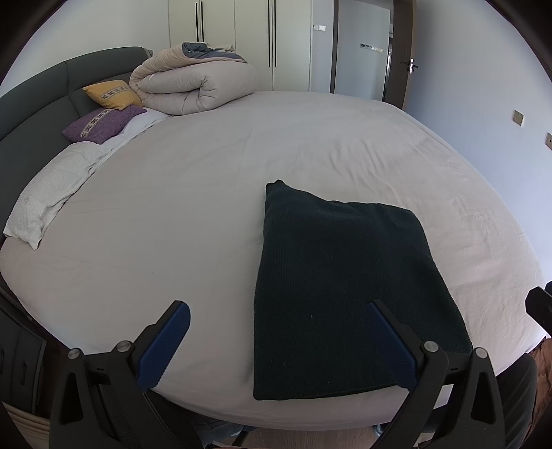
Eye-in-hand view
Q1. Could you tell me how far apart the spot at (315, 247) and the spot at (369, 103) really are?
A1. 54 inches

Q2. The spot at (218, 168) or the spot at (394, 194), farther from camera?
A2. the spot at (218, 168)

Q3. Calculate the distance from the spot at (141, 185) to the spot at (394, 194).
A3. 23 inches

